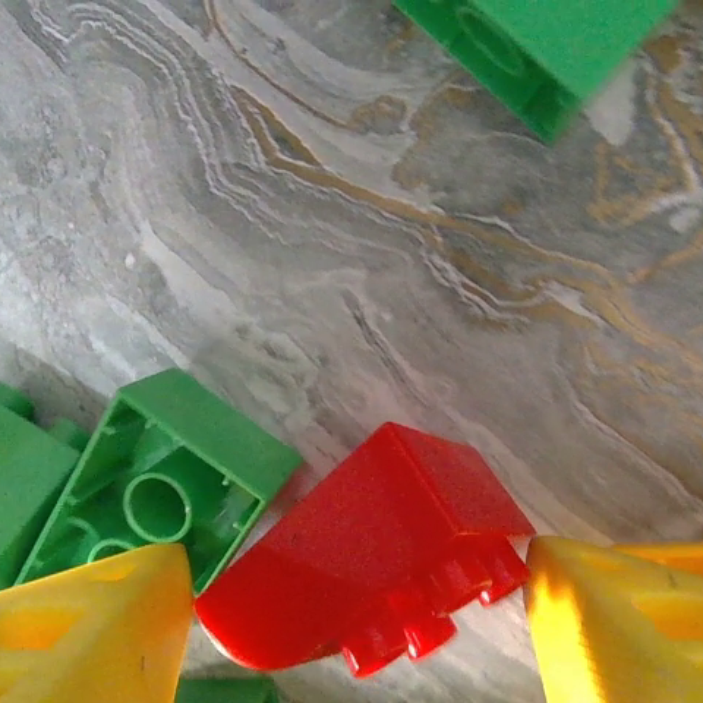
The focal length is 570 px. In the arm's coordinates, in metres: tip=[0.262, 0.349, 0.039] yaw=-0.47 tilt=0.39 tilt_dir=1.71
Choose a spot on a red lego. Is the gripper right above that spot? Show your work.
Red lego: pixel (372, 564)
Where the gripper would land: (358, 568)
Error right in the image ≈ 0.004 m
Error up in the image ≈ 0.005 m
Image right, in the arm's axes = (cos(yaw), sin(yaw)) = (cos(-0.47), sin(-0.47)) = (0.892, -0.453)
Image up, in the arm's axes = (-sin(yaw), cos(yaw)) = (0.453, 0.892)
Move = error right × image right + error up × image up = 0.004 × (0.892, -0.453) + 0.005 × (0.453, 0.892) = (0.006, 0.003) m
Target = tip + move = (0.262, 0.349) + (0.006, 0.003) = (0.268, 0.352) m
Distance to move = √(0.006² + 0.003²) = 0.007 m
Lined up (within 0.02 m)? 0.007 < 0.02, so yes
